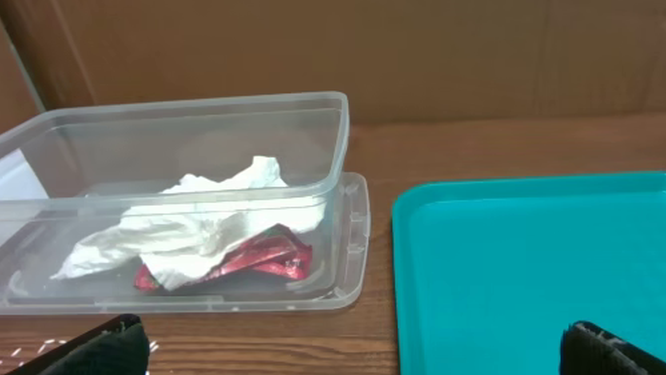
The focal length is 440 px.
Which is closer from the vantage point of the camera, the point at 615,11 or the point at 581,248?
the point at 581,248

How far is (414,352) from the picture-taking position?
0.273m

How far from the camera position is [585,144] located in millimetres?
495

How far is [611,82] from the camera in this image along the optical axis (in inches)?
21.21

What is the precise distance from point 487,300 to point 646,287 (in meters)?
0.116

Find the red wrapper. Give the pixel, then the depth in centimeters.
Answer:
(263, 260), 34.6 centimeters

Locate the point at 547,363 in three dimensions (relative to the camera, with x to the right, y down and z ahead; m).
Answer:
(0.133, 0.109, 0.259)

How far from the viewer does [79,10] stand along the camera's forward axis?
1.957 feet

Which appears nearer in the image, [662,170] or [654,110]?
[662,170]

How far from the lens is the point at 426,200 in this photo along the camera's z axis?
41.6cm

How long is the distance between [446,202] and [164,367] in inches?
10.84

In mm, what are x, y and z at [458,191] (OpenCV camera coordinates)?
(123, 4, 417)

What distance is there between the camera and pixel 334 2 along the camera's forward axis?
53.7 centimetres

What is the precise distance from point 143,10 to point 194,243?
0.392m

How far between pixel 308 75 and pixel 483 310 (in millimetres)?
401

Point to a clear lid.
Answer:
(353, 244)

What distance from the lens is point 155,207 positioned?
0.295 meters

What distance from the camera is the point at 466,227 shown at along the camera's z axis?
382 mm

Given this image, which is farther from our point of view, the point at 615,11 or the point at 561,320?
the point at 615,11
